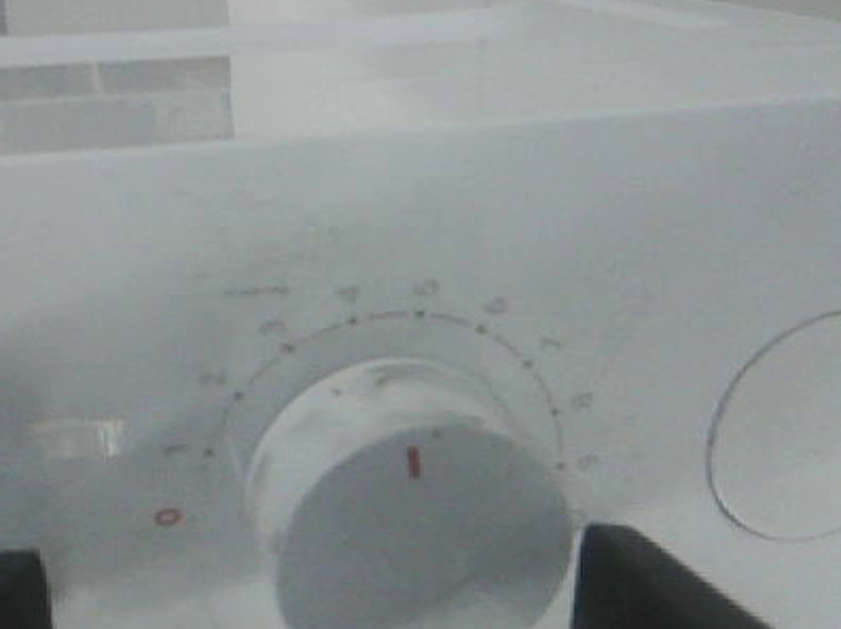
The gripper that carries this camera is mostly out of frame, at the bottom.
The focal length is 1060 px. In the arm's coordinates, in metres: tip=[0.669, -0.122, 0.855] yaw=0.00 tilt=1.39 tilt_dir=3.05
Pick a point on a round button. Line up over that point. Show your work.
Round button: at (827, 424)
Spot straight below the gripper: (289, 614)
Offset right in the picture ≈ -0.014 m (measured in the arm's xy plane; from this camera angle, the point appears right of the landing spot)
Offset up in the picture ≈ 0.013 m
Picture right, in the arm's axes = (cos(yaw), sin(yaw)) = (cos(0.00), sin(0.00)) = (1.000, 0.000)
Picture up, in the arm's axes = (-sin(yaw), cos(yaw)) = (0.000, 1.000)
Move = offset right × picture right + offset up × picture up = -0.014 × (1.000, 0.000) + 0.013 × (0.000, 1.000) = (-0.014, 0.013) m
New position = tip + move = (0.669, -0.122) + (-0.014, 0.013) = (0.655, -0.109) m
Distance to move = √((-0.014)² + 0.013²) = 0.019 m
Lined up already (within 0.02 m)? 0.019 < 0.02, so yes
